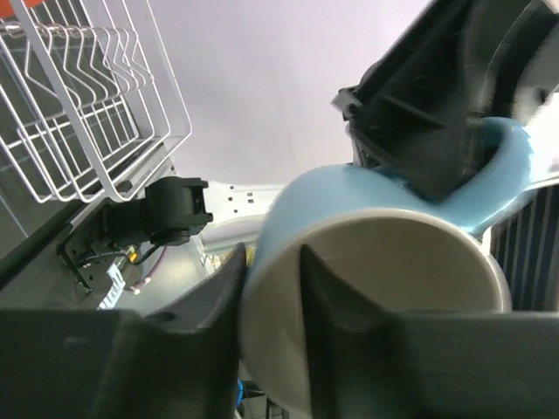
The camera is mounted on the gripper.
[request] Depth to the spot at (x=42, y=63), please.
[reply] approximately 278 millimeters
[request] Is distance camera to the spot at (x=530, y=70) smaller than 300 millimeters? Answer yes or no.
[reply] yes
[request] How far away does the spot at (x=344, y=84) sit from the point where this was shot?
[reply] approximately 671 millimeters
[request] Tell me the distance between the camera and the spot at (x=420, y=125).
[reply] approximately 140 millimeters
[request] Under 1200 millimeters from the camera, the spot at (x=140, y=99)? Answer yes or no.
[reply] yes
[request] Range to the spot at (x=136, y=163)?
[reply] approximately 610 millimeters
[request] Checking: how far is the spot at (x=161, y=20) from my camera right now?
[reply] approximately 619 millimeters
